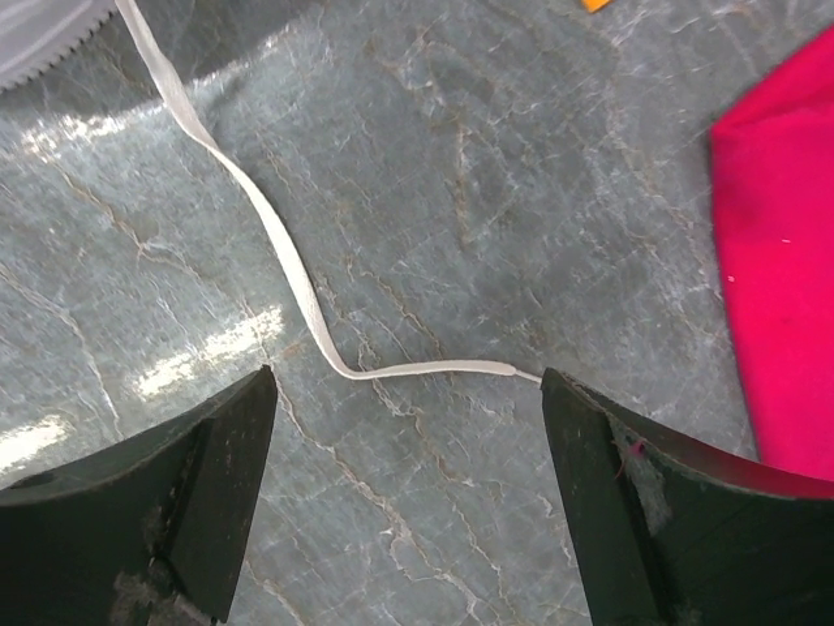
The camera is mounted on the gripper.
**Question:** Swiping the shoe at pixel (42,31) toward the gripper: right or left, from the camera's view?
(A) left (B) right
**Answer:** B

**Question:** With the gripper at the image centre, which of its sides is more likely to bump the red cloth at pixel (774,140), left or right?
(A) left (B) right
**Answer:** B

